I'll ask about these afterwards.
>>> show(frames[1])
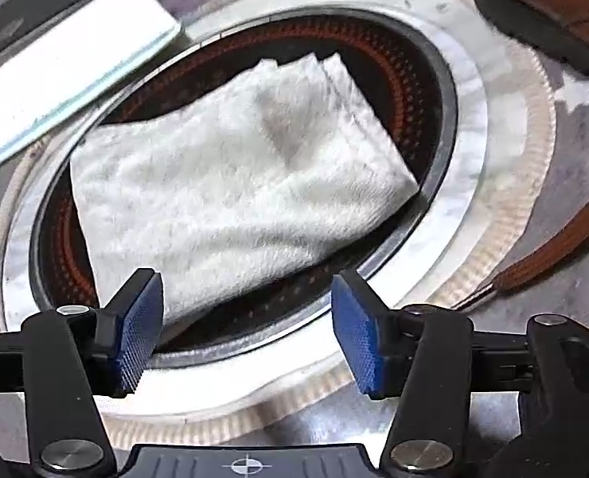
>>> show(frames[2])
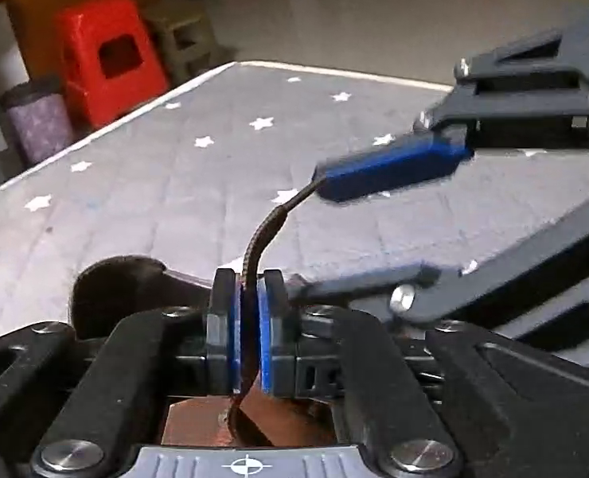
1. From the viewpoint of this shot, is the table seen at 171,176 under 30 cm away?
nope
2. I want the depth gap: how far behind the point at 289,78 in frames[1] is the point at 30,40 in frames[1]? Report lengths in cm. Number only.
25.9
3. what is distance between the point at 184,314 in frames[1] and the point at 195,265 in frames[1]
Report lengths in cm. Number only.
2.2
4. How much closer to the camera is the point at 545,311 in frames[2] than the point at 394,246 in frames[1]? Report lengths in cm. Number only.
8.6
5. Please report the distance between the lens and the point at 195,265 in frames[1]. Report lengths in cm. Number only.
22.5
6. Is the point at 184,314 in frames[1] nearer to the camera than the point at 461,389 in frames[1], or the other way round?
point at 461,389 in frames[1]
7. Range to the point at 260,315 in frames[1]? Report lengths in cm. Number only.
21.2
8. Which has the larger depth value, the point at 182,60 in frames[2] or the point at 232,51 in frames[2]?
point at 232,51 in frames[2]
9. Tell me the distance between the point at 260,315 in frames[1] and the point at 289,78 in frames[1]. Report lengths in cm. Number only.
10.3
